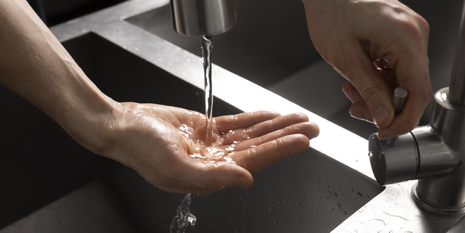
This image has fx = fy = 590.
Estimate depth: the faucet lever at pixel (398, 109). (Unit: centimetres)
about 48.3 centimetres
